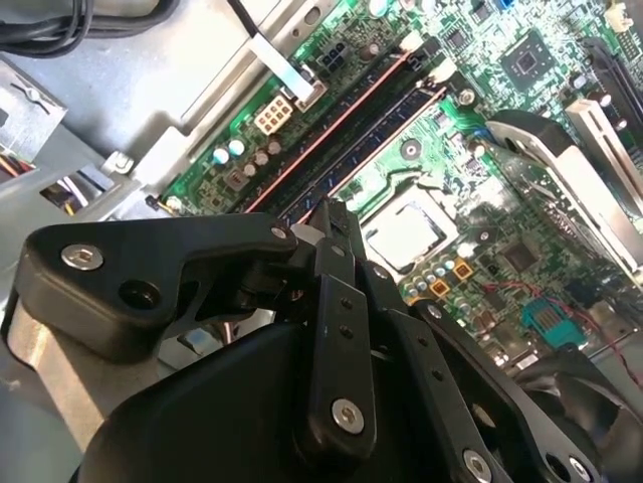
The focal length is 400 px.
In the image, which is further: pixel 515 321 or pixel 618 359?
pixel 515 321

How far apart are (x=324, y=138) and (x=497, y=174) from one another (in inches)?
4.21

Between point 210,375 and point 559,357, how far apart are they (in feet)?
0.73

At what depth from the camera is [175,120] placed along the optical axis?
22.4 centimetres

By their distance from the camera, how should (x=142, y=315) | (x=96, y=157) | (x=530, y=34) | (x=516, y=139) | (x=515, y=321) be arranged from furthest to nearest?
1. (x=515, y=321)
2. (x=96, y=157)
3. (x=530, y=34)
4. (x=516, y=139)
5. (x=142, y=315)

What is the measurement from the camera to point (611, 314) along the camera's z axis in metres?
0.24

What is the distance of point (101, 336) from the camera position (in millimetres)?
64

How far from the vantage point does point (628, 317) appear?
0.24m

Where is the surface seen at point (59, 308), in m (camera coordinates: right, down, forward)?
(-0.042, 0.011, 0.063)

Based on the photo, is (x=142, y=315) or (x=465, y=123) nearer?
(x=142, y=315)

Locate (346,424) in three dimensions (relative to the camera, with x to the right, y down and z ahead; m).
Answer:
(0.004, 0.029, 0.062)

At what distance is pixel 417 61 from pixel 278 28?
2.92 inches

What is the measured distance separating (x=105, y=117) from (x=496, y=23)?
214 mm

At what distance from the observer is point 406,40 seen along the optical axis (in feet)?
0.59

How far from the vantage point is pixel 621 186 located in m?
0.23

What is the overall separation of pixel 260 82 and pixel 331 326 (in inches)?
6.63

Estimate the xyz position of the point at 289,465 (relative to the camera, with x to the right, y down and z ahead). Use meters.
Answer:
(-0.005, 0.034, 0.060)

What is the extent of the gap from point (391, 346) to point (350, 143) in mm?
136

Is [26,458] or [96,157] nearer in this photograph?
[26,458]

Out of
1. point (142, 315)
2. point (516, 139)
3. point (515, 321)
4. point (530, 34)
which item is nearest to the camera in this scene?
point (142, 315)

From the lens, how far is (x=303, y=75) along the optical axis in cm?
18.4

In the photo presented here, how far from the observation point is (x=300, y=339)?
0.279 feet

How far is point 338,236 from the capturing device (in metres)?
0.14
